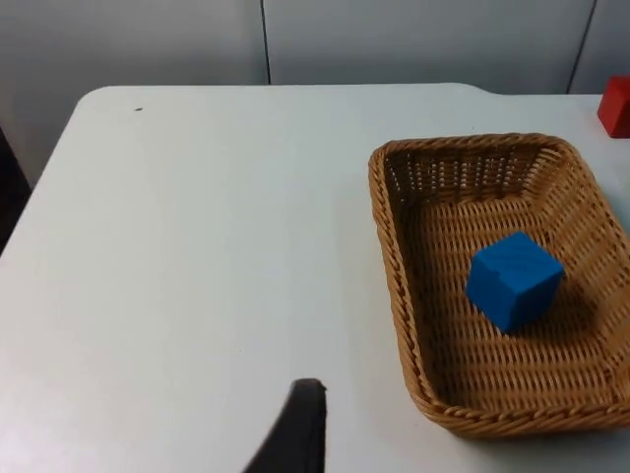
<question>How wide should I open the fingers to get around the blue foam cube located at [515, 276] (centimeters)? Tell me briefly.</question>
<answer>Around 7.0 cm, I'd say.</answer>
<question>Which is farther from the spot the photo was taken from, the red cube located at [613, 112] or the blue foam cube located at [515, 276]? Tell me briefly.</question>
<answer>The red cube, I'd say.</answer>
<question>Find the real distance, not the image one, between the blue foam cube located at [515, 276] and the red cube located at [613, 112]. Report lengths in centimeters. Tell me briefly.</question>
<answer>The distance is about 32.9 cm.</answer>
<question>Distance of the woven wicker basket located at [449, 196] from the lens (centimeters)? Tell me briefly.</question>
<answer>Its depth is about 60.8 cm.</answer>
